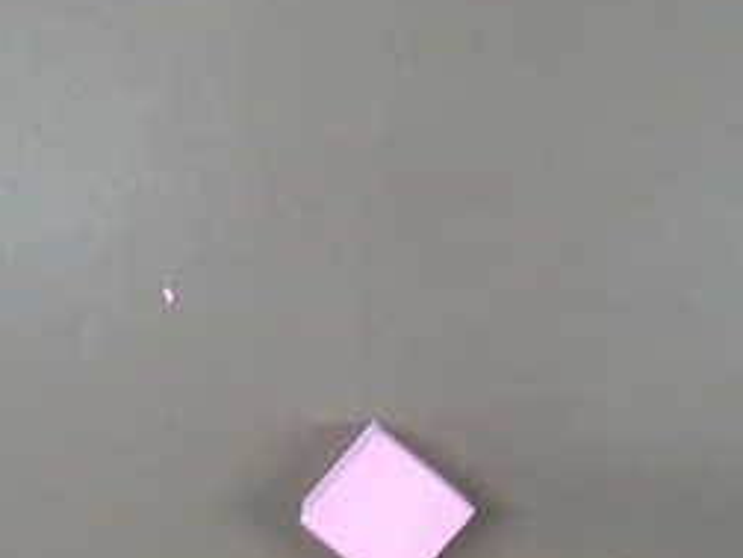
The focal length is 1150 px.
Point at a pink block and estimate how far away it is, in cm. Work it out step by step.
Pixel: (378, 509)
Edge pixels: (334, 469), (435, 554)
Span in the image = √((435 - 334)² + (554 - 469)²) = 132 px
True span ≈ 6.5 cm
Distance = focal length × true span / span in the image = 1150 × 6.5 / 132 = 56.6 cm
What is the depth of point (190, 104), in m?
0.605
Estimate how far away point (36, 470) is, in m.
0.626
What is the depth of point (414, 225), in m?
0.608
